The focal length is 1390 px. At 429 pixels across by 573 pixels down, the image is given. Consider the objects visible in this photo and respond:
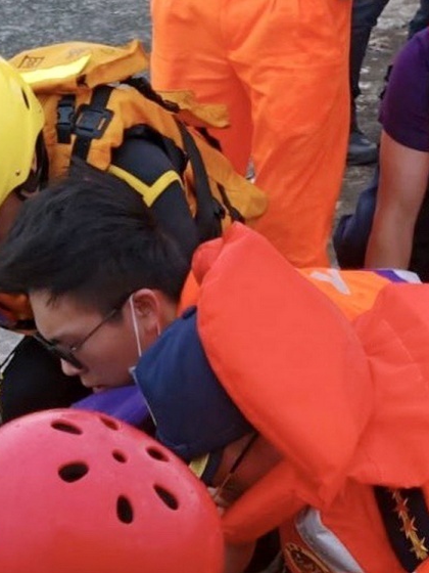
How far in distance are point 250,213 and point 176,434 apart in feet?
5.00

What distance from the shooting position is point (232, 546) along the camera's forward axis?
2729 mm

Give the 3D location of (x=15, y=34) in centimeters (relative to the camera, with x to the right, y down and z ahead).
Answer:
(-110, -140, 800)

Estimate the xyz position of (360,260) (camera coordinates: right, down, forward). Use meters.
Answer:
(0.49, -0.09, 4.66)

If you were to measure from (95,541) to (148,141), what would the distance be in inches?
64.5

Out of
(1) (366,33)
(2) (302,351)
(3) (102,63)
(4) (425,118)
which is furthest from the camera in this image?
(1) (366,33)

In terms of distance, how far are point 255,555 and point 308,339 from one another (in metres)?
1.00

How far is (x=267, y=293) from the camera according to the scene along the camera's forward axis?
232cm

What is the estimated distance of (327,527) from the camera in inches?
95.3

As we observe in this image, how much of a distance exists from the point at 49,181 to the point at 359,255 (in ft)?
4.91

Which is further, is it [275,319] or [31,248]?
[31,248]

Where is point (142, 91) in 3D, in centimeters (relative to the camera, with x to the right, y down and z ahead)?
(-18, -48, 352)

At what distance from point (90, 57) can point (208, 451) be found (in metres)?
1.49

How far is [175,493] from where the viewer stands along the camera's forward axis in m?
2.07

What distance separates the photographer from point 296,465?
7.29 ft

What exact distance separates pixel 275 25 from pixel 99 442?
7.97 ft

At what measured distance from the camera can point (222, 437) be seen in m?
2.32

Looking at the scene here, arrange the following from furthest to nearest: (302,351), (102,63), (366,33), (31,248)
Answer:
(366,33) → (102,63) → (31,248) → (302,351)

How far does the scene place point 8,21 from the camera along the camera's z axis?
27.0 ft

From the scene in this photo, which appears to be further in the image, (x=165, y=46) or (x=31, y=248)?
(x=165, y=46)

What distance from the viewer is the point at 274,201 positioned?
4.36 m

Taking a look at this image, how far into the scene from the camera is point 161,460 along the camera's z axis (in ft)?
6.92

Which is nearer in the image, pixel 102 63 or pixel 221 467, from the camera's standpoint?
pixel 221 467
